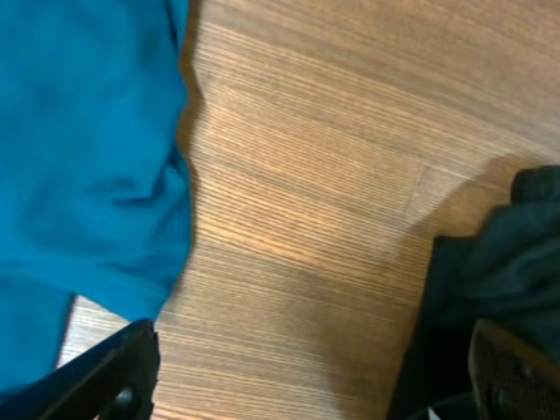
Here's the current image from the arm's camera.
How far forward of the tool tip is the bright blue cloth garment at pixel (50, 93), along the tool axis?
Answer:
13.7 centimeters forward.
Could you tell me how far to the left or right the bright blue cloth garment is from the fingers?
Answer:
I'd say 13.6 centimeters left.
In camera terms, does the TCP go up or down to point at the bright blue cloth garment?
Answer:
Direction: up.
